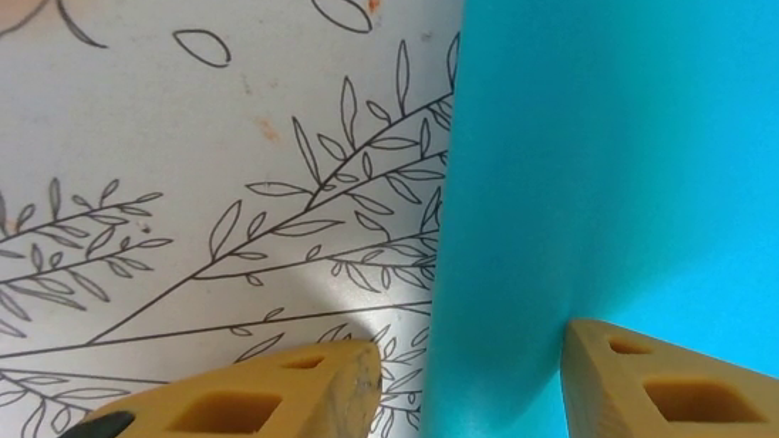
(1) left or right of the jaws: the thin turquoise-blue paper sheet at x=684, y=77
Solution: right
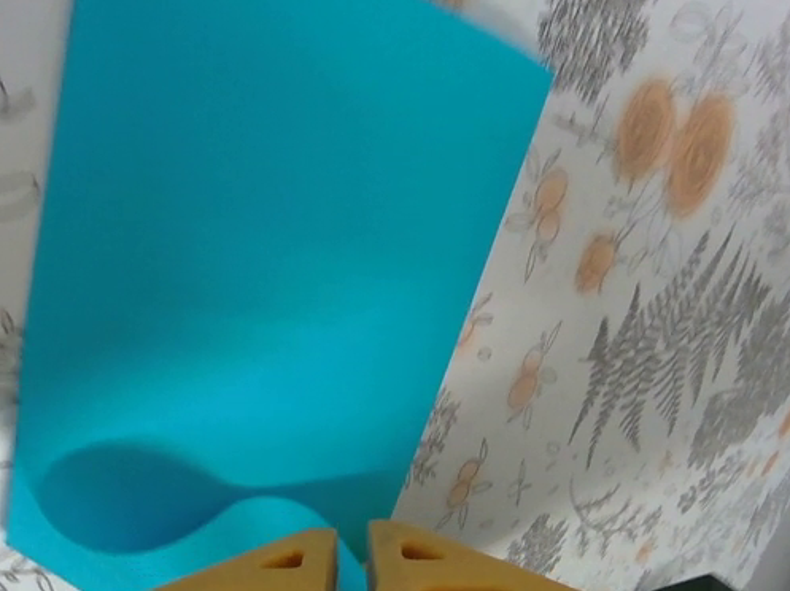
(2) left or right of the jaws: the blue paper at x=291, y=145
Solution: left
